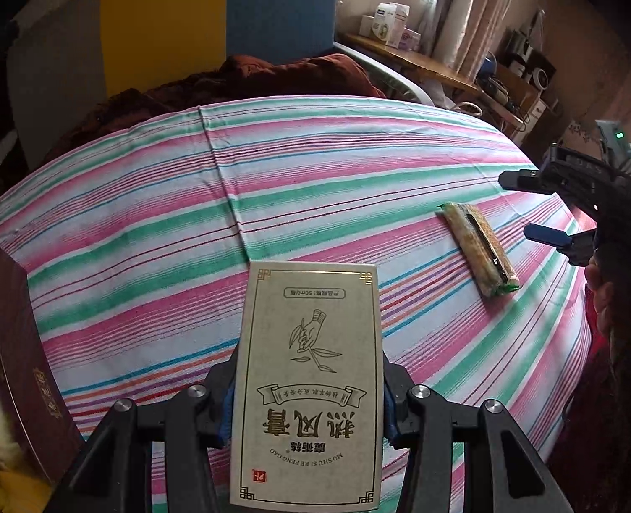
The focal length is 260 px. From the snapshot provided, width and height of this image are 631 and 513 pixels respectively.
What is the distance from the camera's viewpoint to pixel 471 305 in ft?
0.593

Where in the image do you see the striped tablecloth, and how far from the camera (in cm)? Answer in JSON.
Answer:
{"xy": [148, 240], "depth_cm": 15.7}

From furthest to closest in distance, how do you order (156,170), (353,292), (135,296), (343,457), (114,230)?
(156,170), (114,230), (135,296), (353,292), (343,457)

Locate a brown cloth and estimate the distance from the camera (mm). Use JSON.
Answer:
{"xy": [266, 75], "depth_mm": 419}

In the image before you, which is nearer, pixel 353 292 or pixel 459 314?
pixel 353 292

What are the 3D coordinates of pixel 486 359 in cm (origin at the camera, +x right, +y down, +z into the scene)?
(13.2, 7.6, 15.5)

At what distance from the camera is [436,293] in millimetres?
180

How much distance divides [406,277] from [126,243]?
208mm

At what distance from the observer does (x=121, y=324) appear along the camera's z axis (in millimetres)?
121

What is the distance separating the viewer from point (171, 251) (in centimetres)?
15.6

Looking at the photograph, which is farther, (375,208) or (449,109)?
(449,109)

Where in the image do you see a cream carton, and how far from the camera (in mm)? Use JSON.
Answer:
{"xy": [311, 375], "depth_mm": 82}

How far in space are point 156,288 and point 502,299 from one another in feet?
0.918

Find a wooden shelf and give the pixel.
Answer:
(417, 59)

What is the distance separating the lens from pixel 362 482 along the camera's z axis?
2.33 inches

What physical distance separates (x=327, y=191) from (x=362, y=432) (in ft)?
0.605

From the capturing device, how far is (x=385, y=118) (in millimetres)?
336

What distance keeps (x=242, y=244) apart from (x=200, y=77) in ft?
2.087

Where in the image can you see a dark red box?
(27, 357)

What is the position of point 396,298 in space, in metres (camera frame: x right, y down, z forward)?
(0.056, 0.028, 0.170)

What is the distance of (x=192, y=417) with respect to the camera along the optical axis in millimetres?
60

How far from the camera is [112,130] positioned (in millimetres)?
337
